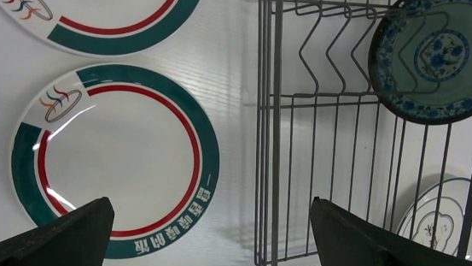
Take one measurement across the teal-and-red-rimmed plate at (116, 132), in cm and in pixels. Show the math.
Actual size ≈ 20.2 cm
Opposite edges: (23, 113), (210, 201)
Size in pixels = √((210 - 23)² + (201 - 113)²) = 207 px
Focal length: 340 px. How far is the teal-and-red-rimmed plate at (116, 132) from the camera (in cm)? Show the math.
Depth = focal length · actual size / size in pixels = 340 · 20.2 / 207 = 33.2 cm
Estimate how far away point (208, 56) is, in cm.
35.1
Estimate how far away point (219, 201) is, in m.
0.395
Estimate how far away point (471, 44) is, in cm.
33.7
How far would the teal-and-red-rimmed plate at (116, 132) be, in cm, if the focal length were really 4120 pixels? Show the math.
Depth = focal length · actual size / size in pixels = 4120 · 20.2 / 207 = 402.0 cm
